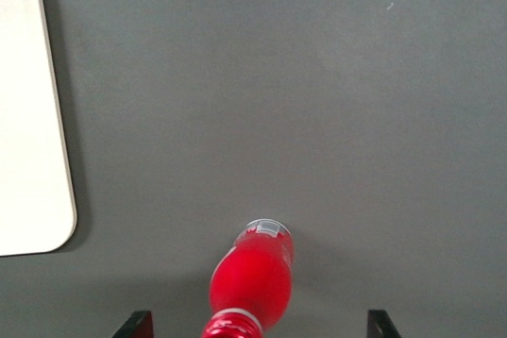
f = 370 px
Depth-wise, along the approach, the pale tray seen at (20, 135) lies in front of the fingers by 19 centimetres.
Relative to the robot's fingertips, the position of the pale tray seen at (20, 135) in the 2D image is higher.
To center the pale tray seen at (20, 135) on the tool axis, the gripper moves 23 centimetres left and 8 centimetres up.
